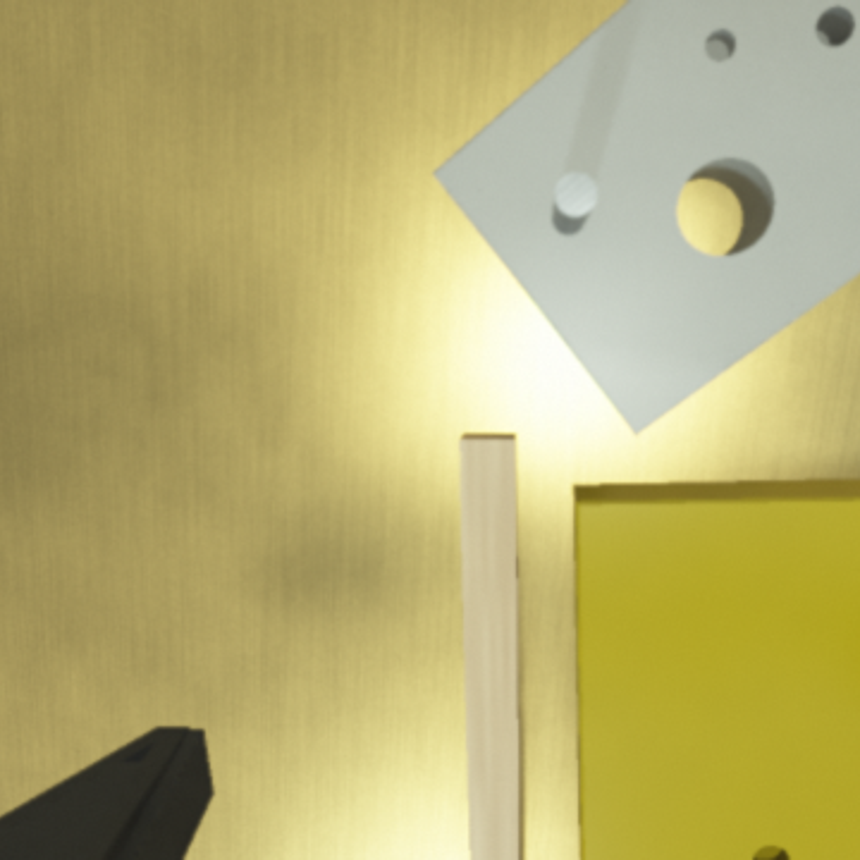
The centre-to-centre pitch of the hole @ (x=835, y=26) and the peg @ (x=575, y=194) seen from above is 42 mm.
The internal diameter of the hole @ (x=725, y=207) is 13 mm.
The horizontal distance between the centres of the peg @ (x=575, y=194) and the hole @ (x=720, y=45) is 30 mm.
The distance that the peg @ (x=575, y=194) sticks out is 19 mm.
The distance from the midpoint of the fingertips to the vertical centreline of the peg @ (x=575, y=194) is 78 mm.
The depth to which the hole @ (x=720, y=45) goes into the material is 4 mm.
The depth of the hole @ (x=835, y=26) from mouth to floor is 8 mm.
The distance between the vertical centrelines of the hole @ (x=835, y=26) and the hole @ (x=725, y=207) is 26 mm.
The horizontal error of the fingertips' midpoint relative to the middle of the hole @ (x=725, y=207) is 81 mm.
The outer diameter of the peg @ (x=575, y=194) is 5 mm.
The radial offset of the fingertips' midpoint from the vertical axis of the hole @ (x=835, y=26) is 107 mm.
